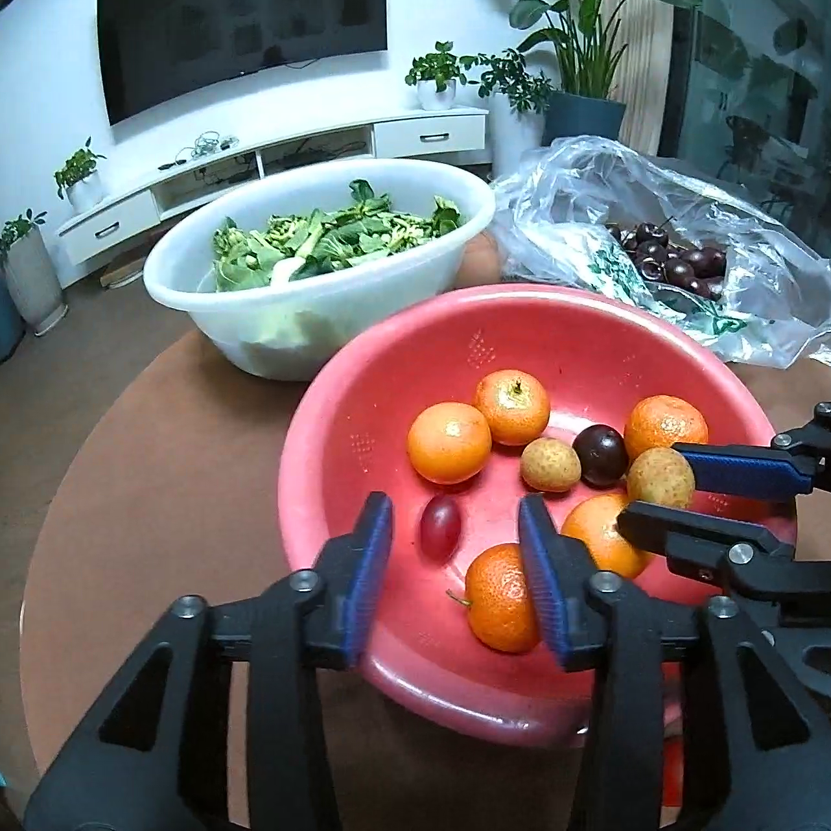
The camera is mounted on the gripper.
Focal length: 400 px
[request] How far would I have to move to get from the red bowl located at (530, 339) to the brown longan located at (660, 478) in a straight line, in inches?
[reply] 4.4 inches
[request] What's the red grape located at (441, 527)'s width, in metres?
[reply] 0.019 metres
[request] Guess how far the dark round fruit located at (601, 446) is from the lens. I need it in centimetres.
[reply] 19.3 centimetres
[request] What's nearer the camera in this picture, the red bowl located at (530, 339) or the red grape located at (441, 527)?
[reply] The red grape
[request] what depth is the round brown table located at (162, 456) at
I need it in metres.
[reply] 0.218 metres
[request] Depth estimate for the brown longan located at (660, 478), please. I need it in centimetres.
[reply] 14.2 centimetres
